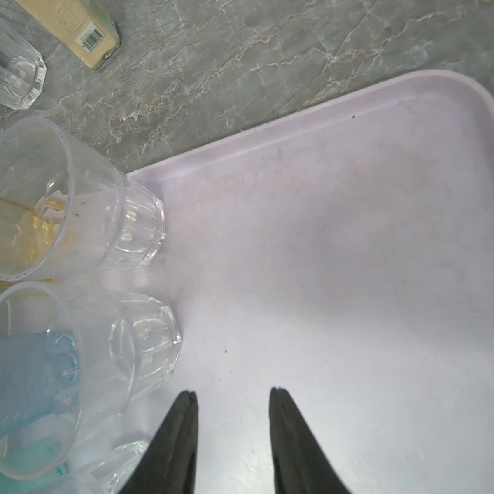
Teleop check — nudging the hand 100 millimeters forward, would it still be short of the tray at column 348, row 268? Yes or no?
No.
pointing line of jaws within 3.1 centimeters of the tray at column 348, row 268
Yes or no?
No.
